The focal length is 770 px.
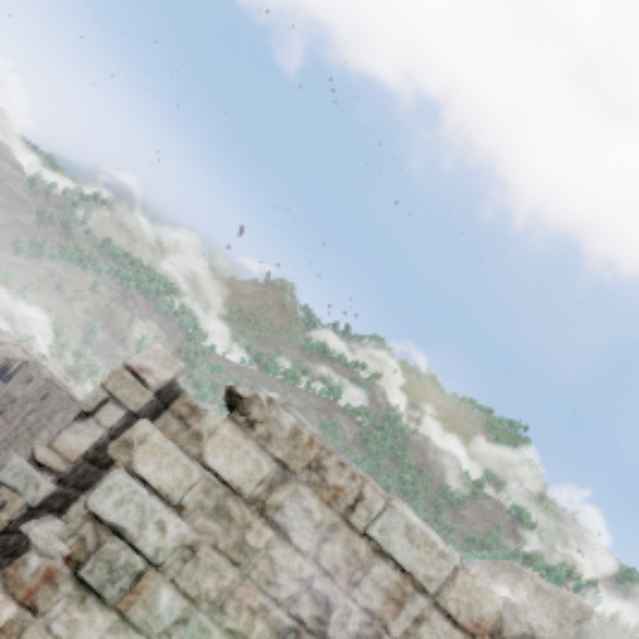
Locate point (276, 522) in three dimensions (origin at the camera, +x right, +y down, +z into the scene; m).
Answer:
(-0.34, 1.63, 5.88)

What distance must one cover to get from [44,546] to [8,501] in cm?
397

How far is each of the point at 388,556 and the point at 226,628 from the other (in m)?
1.39

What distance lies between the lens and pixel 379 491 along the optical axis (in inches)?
238

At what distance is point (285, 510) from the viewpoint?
5912 millimetres

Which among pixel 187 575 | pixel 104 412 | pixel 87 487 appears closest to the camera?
pixel 187 575

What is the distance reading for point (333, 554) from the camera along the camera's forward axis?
5845mm

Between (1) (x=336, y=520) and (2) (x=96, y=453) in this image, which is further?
(2) (x=96, y=453)

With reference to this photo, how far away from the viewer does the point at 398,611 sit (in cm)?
575

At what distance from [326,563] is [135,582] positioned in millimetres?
1452

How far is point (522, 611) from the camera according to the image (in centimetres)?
579

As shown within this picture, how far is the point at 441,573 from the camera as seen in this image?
5.84 meters

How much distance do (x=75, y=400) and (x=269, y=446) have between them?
201 feet

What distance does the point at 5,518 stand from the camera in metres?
9.11

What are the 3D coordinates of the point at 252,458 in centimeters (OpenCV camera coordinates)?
(-52, 112, 596)

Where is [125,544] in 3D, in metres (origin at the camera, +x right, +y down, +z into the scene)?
(-1.46, 1.73, 5.70)

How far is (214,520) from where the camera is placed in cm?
584

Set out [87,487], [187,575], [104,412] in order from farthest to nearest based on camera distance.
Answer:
[87,487] → [104,412] → [187,575]

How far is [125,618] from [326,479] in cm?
185

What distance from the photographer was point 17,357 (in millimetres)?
61433

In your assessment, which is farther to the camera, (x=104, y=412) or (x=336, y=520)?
(x=104, y=412)

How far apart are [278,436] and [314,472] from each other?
1.32 ft
